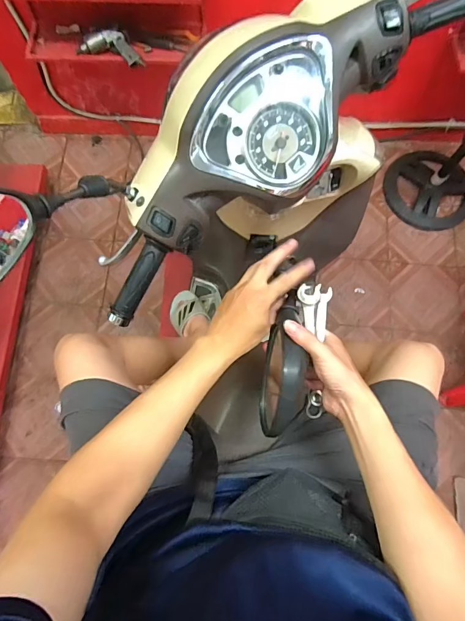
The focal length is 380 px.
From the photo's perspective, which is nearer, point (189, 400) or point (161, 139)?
point (189, 400)

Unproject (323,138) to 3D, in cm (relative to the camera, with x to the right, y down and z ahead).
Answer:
(11.4, -21.6, 48.2)

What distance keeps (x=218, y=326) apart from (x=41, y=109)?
171.2 cm

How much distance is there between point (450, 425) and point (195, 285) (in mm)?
1088

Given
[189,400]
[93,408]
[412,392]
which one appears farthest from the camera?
[93,408]

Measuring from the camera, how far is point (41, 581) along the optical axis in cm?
29.5

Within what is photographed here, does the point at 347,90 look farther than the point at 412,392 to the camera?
No

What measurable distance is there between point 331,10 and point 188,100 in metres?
0.213

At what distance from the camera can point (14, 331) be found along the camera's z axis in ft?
4.893

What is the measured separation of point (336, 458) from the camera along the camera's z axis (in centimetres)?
52.4

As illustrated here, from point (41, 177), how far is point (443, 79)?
5.812 feet

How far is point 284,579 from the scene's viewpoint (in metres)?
0.305

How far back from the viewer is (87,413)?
2.108ft

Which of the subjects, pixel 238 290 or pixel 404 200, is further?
pixel 404 200

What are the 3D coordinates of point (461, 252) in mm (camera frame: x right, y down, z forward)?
(996, -252, 1674)

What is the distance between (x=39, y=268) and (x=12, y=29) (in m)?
0.878

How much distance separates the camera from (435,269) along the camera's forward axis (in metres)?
1.641

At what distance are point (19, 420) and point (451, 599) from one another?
1.529 metres

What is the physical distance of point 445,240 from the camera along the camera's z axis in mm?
1707

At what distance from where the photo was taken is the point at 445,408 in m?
1.444

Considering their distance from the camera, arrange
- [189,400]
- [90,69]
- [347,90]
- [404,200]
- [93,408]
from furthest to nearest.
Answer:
[404,200] → [90,69] → [93,408] → [347,90] → [189,400]

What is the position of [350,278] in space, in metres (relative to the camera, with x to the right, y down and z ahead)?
(0.504, -0.138, 1.644)

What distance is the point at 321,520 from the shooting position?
0.407 meters
